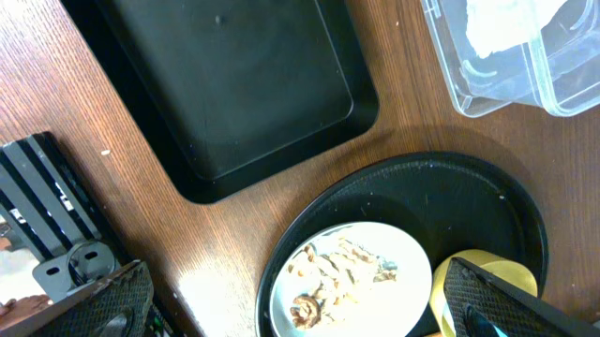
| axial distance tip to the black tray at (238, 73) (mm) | 214 |
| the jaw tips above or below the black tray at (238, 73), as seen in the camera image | below |
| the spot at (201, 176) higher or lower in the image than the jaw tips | higher |
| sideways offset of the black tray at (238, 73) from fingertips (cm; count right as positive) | -6 |
